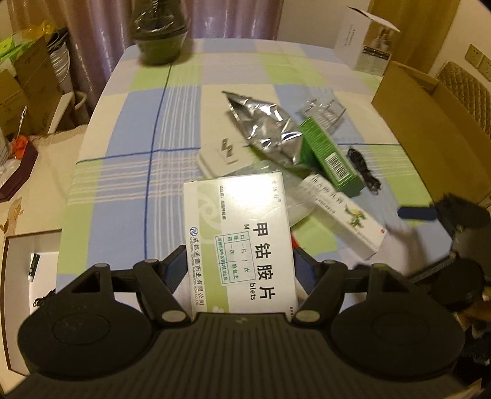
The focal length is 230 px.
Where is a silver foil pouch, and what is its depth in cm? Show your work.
Pixel: (268, 128)
Endpoints: (248, 142), (280, 106)
Size in pixels = √((280 - 248)² + (142 - 106)²) = 48 px
True size ≈ 6.9 cm
Distance = focal length × true size / size in pixels = 230 × 6.9 / 48 = 33.1 cm
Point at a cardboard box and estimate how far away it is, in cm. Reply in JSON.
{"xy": [365, 38], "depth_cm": 45.6}
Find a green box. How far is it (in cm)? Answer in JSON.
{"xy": [321, 153], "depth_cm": 28.6}
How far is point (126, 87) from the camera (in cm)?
39.5
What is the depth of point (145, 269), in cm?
9.2
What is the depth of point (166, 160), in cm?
30.6
